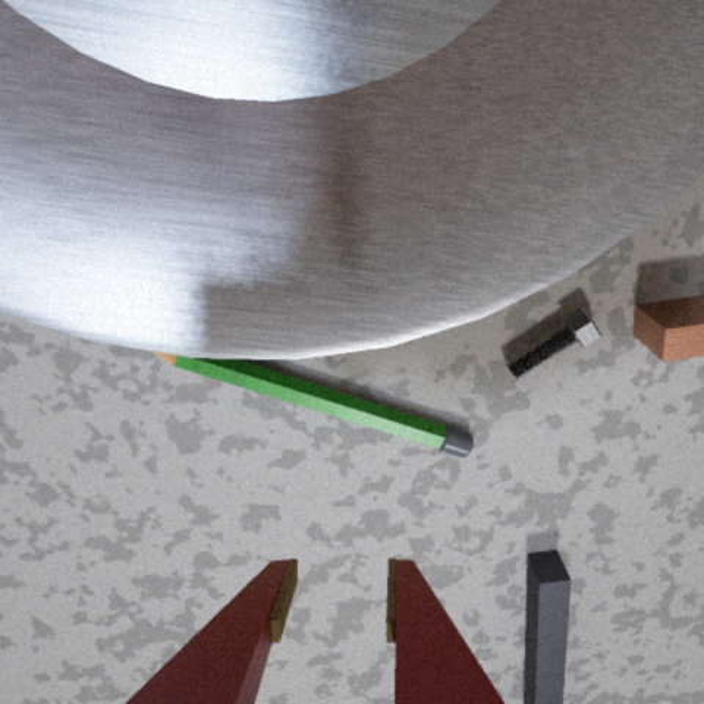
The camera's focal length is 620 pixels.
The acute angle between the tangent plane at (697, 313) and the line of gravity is 0 deg.
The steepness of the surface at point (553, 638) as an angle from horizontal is 0 deg.
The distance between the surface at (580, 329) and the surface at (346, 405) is 6.5 cm.
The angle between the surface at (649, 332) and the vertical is 0 deg.
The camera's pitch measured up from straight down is 25 deg.
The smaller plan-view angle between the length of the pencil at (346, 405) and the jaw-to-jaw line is 23 deg.
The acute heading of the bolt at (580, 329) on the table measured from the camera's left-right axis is 37 deg.
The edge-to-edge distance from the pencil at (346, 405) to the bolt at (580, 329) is 2.1 cm.
